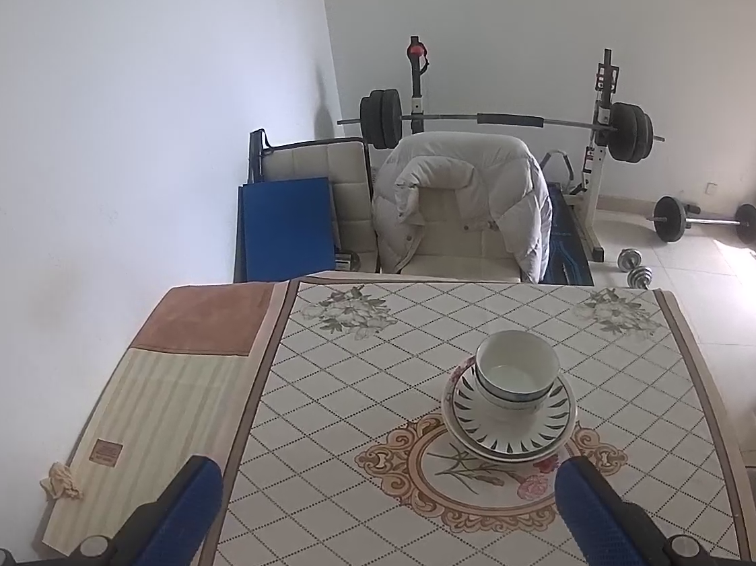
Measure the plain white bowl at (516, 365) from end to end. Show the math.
Real size ≈ 11.8 cm
Edges: (474, 369), (559, 369)
Size in the image = 559 - 474 = 85 px
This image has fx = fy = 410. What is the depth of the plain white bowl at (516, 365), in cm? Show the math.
Distance from the camera = focal length × real size / size in the image = 410 × 11.8 / 85 = 56.9 cm
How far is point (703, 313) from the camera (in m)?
1.673
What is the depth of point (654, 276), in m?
1.892
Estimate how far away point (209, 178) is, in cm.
106.1
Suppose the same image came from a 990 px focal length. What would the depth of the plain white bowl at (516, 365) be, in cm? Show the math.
Distance from the camera = focal length × real size / size in the image = 990 × 11.8 / 85 = 137.4 cm
